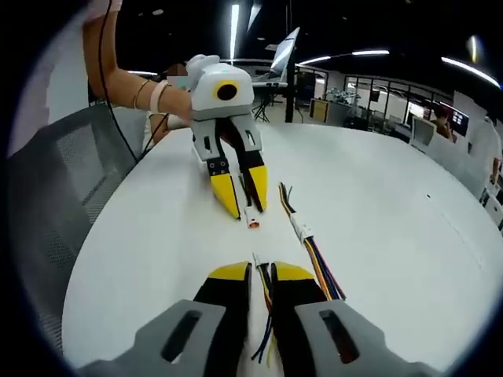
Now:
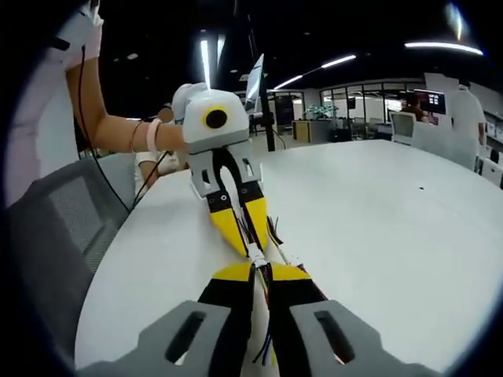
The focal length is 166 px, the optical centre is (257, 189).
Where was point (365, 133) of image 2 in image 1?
[382, 128]
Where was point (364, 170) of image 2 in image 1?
[377, 163]
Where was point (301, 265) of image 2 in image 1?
[310, 238]
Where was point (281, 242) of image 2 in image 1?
[293, 211]
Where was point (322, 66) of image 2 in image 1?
[353, 53]
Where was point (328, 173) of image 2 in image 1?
[343, 156]
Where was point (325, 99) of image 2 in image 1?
[349, 85]
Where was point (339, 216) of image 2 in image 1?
[350, 199]
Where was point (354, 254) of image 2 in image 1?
[359, 238]
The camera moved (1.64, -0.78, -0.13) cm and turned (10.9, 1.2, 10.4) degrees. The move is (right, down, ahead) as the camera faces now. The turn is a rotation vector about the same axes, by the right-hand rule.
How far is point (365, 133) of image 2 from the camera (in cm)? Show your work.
In image 1: (382, 128)
Lens distortion: too large to triangulate
Depth ~ 385.6 cm
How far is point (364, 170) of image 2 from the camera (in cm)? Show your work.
In image 1: (377, 163)
Lens distortion: too large to triangulate
Depth ~ 34.1 cm
